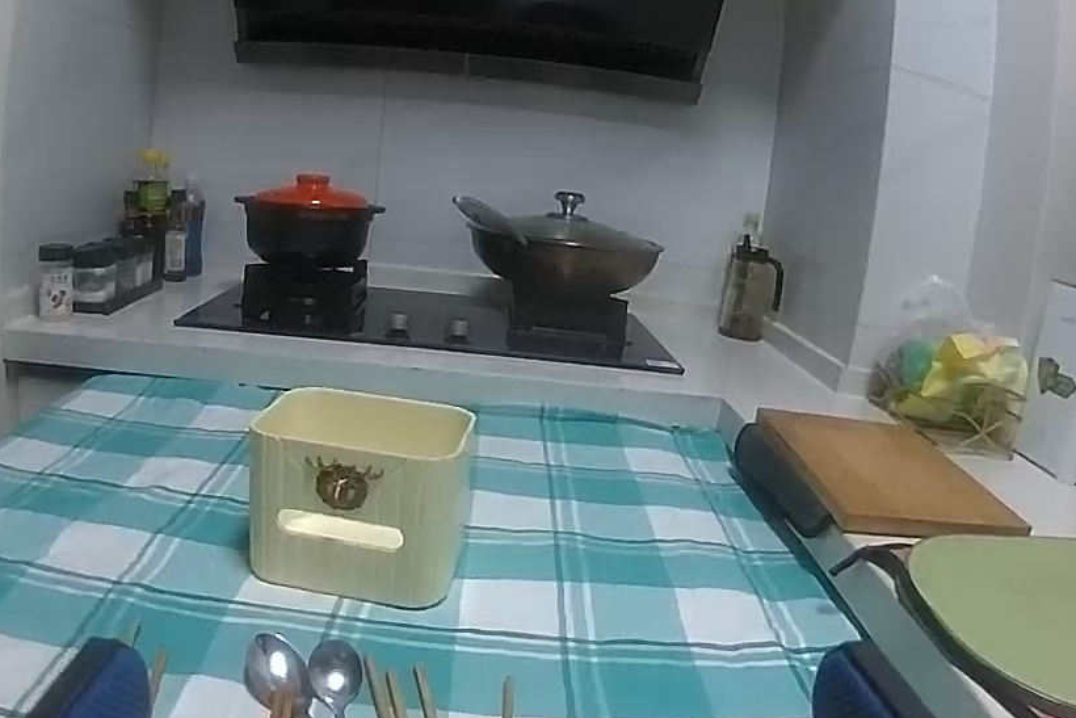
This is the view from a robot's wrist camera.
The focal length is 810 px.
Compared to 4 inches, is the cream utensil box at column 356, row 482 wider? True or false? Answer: True
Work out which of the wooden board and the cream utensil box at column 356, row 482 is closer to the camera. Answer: The closer one is the cream utensil box.
